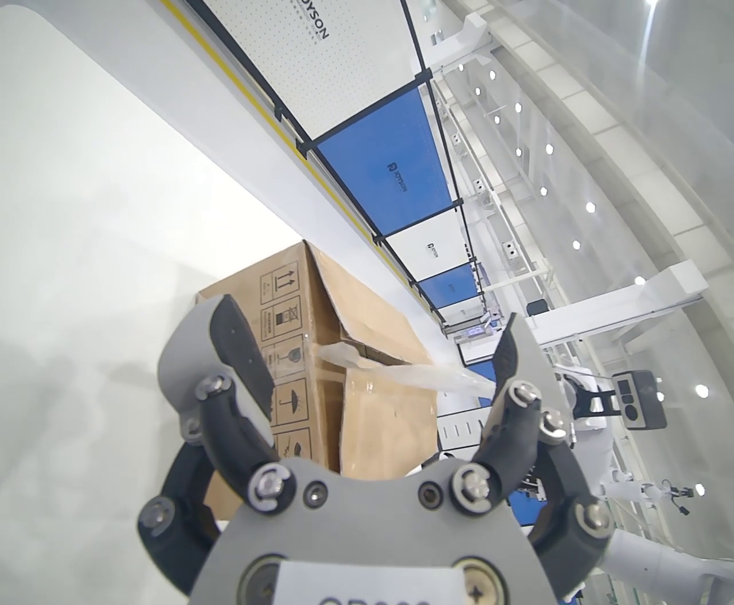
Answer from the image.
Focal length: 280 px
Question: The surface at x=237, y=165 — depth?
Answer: 150 centimetres

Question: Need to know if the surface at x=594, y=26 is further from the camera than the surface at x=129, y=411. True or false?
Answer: True

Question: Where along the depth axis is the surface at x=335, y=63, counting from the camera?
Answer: 179 centimetres

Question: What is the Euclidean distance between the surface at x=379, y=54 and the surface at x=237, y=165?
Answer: 124 centimetres

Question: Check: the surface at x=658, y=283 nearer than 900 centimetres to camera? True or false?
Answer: True

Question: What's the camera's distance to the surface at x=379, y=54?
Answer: 177 centimetres

